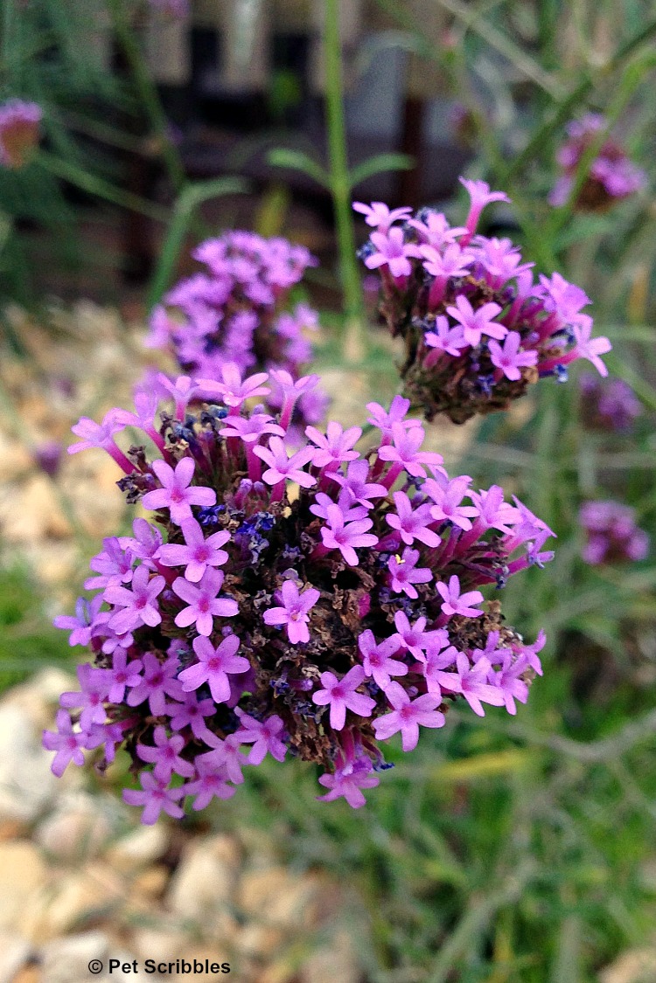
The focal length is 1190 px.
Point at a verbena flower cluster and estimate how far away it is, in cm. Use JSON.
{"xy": [289, 598], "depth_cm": 13.5}
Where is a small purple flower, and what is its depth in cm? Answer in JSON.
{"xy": [214, 667], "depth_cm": 13.4}
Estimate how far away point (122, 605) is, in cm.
13.5
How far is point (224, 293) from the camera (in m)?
0.185
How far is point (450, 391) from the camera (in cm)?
15.7
